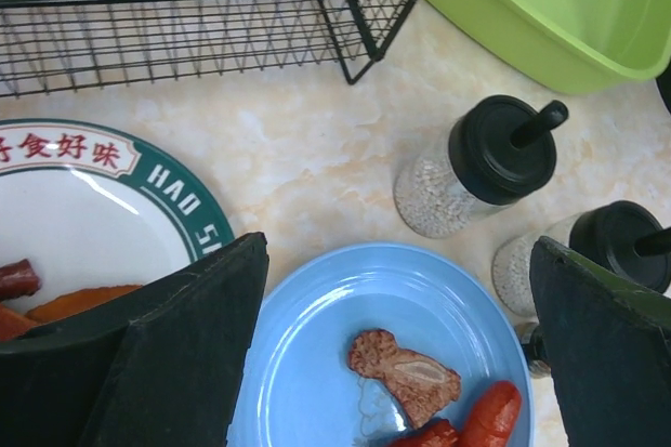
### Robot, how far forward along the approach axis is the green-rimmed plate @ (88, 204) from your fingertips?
Around 8.4 centimetres forward.

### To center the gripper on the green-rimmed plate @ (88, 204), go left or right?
That's left.

